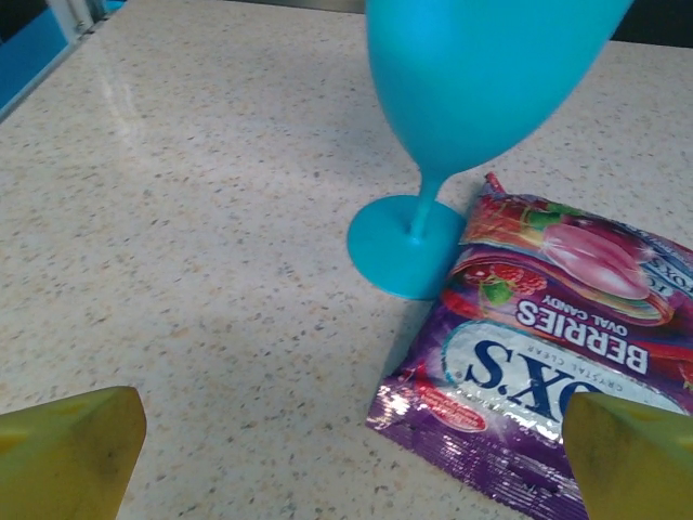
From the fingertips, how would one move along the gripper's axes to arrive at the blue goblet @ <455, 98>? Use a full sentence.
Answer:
31 millimetres right, 58 millimetres up and 70 millimetres forward to get there.
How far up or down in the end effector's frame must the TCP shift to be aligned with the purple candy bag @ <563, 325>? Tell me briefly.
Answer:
Shift 31 millimetres down.
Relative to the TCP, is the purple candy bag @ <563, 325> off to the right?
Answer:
Yes.
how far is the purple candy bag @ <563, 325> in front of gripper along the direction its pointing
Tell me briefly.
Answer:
That'd be 77 millimetres.
